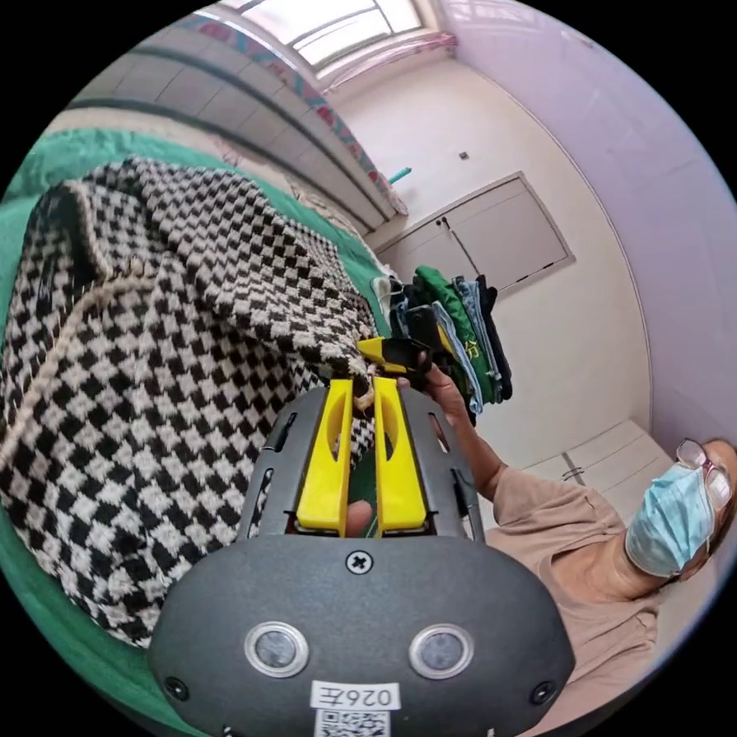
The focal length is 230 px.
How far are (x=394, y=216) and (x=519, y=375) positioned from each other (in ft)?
8.322

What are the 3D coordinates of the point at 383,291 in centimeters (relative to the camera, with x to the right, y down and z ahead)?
(6.0, -31.5, 91.7)

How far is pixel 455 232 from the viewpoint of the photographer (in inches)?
95.49

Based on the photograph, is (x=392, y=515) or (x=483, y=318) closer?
(x=392, y=515)

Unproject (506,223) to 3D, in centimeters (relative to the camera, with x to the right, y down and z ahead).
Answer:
(163.4, -175.7, 219.5)

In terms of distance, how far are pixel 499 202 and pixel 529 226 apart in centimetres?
44.8

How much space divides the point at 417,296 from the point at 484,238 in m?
2.313

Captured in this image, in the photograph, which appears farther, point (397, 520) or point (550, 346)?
point (550, 346)

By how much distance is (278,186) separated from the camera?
2.131ft

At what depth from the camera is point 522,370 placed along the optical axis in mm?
2558

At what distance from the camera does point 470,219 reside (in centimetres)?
232.2

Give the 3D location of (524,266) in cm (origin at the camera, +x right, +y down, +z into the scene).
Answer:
(186.1, -124.8, 226.8)

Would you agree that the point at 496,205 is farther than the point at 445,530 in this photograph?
Yes

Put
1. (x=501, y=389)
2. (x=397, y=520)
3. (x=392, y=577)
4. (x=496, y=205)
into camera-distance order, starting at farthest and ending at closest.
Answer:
(x=496, y=205) > (x=501, y=389) > (x=397, y=520) > (x=392, y=577)

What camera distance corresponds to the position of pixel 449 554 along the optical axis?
44 mm

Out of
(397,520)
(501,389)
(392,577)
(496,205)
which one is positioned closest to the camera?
(392,577)

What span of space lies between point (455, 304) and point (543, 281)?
2.479 meters

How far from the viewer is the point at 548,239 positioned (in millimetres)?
2060

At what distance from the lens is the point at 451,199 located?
7.582ft

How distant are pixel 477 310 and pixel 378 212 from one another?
7.548ft

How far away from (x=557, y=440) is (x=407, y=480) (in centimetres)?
373.2

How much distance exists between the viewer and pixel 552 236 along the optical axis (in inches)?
80.08

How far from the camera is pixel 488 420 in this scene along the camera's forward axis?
2837 mm
